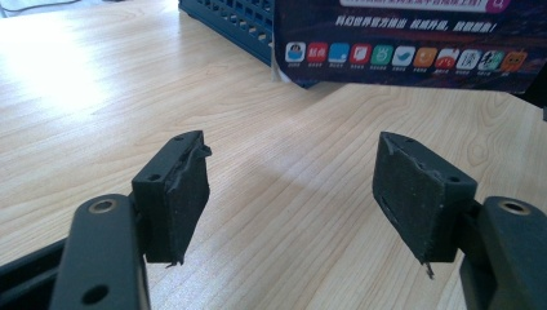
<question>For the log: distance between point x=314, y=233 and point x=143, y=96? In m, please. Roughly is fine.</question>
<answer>~0.21 m</answer>
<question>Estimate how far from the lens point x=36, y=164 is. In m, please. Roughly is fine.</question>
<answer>~0.20 m</answer>
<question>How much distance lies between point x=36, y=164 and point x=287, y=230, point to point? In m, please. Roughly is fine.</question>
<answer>~0.19 m</answer>
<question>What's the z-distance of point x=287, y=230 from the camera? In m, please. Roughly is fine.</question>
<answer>~0.20 m</answer>
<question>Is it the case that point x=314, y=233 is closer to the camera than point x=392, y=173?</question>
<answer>No</answer>
